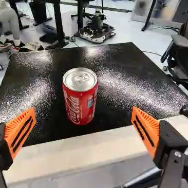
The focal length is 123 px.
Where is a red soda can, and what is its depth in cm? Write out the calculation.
Pixel: (81, 102)
Edge pixels: (64, 96), (96, 96)
Apparent size = 96 − 64 = 32 px
Actual size ≈ 5.3 cm
Distance from the camera = focal length × actual size / apparent size = 123 × 5.3 / 32 = 20.4 cm
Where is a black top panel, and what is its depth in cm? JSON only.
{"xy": [135, 79], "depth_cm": 34.1}
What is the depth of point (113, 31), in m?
2.424
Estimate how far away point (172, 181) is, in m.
0.084
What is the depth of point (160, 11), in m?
2.717
